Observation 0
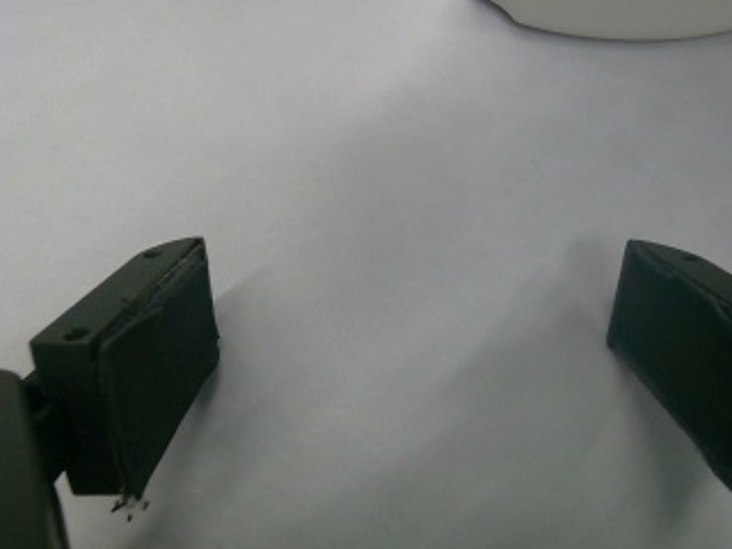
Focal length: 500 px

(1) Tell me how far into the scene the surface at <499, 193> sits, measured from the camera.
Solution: ~0.118 metres.
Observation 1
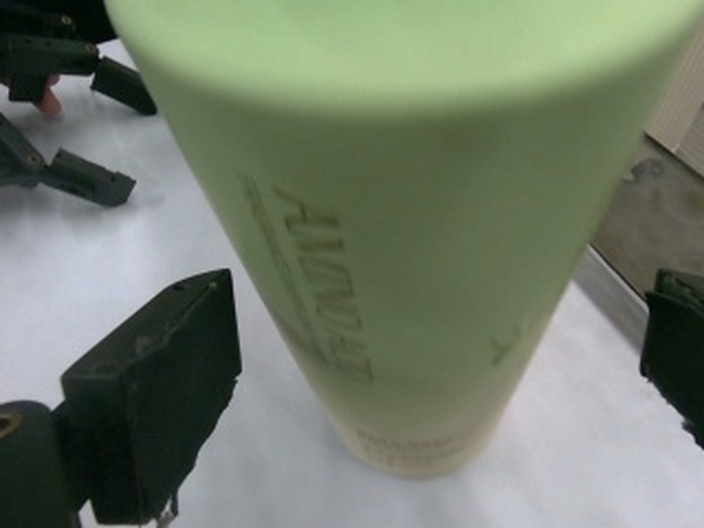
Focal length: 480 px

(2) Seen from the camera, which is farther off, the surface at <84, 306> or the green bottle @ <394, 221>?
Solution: The surface at <84, 306>.
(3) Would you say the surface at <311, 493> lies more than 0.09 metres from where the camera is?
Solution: Yes.
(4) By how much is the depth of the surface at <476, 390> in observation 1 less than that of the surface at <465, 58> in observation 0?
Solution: 0.028 metres.
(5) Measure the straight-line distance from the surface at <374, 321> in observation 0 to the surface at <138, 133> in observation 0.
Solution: ~0.077 metres.
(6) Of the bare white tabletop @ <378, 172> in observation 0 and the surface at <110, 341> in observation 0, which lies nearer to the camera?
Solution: The surface at <110, 341> in observation 0.
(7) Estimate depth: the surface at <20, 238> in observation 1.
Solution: ~0.292 metres.
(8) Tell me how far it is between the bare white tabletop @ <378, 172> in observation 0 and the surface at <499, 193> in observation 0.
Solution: ~0.030 metres.
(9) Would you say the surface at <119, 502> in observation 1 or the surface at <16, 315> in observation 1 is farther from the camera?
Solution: The surface at <16, 315> in observation 1.
